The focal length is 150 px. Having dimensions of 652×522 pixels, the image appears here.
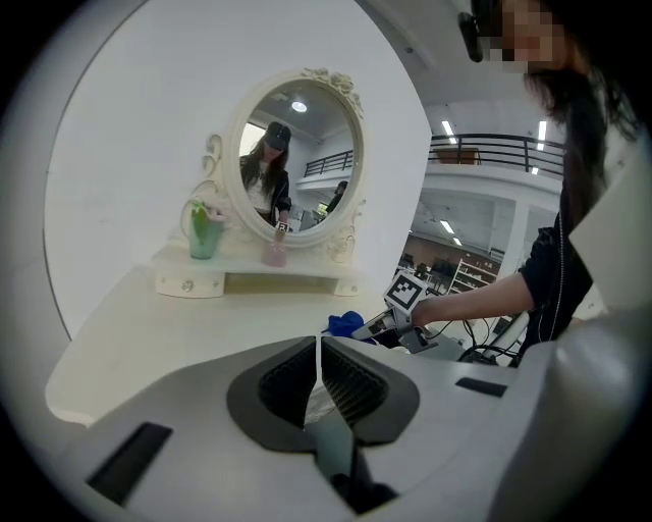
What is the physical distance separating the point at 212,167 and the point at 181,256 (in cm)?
24.2

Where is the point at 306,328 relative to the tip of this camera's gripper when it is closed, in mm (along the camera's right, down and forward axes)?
(-50, 110, 247)

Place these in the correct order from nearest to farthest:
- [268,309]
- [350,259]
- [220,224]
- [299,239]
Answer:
[220,224]
[268,309]
[299,239]
[350,259]

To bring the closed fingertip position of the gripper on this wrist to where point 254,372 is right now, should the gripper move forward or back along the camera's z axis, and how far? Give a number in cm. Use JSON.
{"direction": "back", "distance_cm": 5.1}

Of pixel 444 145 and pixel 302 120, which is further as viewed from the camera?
pixel 444 145

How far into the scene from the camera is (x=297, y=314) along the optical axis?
40.1 centimetres

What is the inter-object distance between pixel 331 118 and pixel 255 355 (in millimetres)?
724

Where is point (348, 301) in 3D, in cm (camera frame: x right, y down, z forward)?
(9.8, 15.2, 57.8)

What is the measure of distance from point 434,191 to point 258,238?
11.224 feet

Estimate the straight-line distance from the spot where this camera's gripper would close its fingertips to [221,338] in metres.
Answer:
0.254

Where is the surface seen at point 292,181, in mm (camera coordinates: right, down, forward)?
(-105, -276, 490)

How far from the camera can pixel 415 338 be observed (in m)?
0.265

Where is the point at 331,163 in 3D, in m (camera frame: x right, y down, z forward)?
(0.032, -0.388, 0.546)

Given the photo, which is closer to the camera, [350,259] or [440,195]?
[350,259]

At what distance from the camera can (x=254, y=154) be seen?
377 mm

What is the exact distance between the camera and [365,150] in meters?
0.554

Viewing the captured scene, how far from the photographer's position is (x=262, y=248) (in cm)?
46.4

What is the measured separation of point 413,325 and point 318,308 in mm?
275

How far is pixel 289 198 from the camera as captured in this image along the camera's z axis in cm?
50.2

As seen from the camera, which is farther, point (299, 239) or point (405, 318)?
point (299, 239)

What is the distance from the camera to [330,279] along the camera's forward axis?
0.598 m

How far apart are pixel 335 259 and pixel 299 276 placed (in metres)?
0.187

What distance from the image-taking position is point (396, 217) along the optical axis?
855mm

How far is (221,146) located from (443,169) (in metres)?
3.312

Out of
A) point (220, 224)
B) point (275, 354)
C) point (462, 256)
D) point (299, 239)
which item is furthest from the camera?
point (462, 256)

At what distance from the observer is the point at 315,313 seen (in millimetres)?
431

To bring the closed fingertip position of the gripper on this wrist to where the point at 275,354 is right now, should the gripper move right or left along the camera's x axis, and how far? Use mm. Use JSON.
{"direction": "left", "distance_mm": 35}
